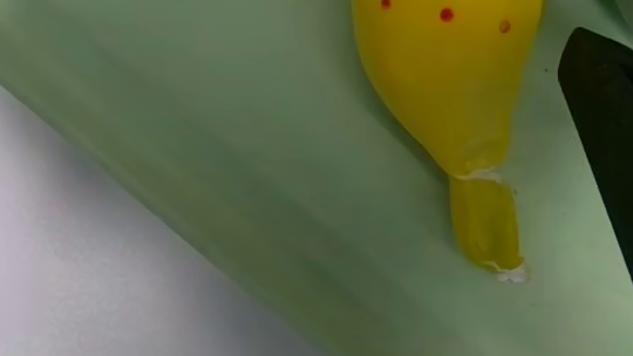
The photo places point column 469, row 98 at a depth of 137 millimeters.
By my estimate, point column 387, row 258 is 163 millimeters from the camera.
From where the picture was taken, point column 353, row 279 is about 164 millimeters away.
The camera is separated from point column 619, row 269 by 165 millimeters.
The 3D distance between point column 387, row 258 and point column 360, row 120 comes to 29 millimeters.
The range from the camera to point column 449, row 242 is 163 millimeters.
